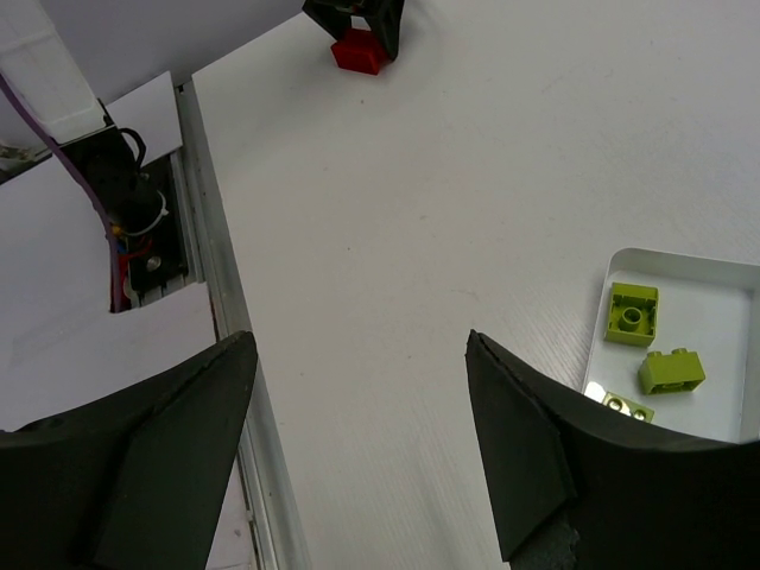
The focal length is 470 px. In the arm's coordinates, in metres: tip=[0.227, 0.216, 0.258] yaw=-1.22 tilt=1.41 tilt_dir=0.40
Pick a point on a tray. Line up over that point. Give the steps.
Tray: at (708, 309)
Where the gripper would land: (460, 465)
Gap right in the image ≈ 0.195 m
Gap up in the image ≈ 0.103 m
Image right, in the arm's axes = (cos(yaw), sin(yaw)) = (cos(-1.22), sin(-1.22)) = (0.344, -0.939)
Image up, in the arm's axes = (-sin(yaw), cos(yaw)) = (0.939, 0.344)
Move = gap right · image right + gap up · image up = 0.195 · (0.344, -0.939) + 0.103 · (0.939, 0.344) = (0.164, -0.148) m
Target = tip + move = (0.227, 0.216) + (0.164, -0.148) = (0.391, 0.068) m
Length of the move = √(0.164² + (-0.148)²) = 0.221 m
Already lined up (within 0.02 m)? 0.221 ≥ 0.02, so no
